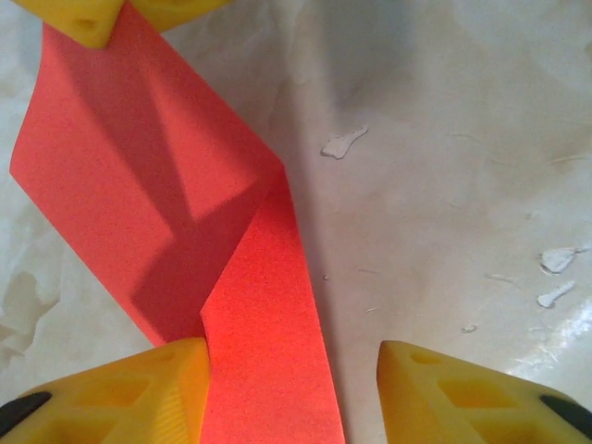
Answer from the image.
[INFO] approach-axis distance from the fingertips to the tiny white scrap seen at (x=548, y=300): 1.5 centimeters
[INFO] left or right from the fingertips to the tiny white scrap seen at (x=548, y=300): right
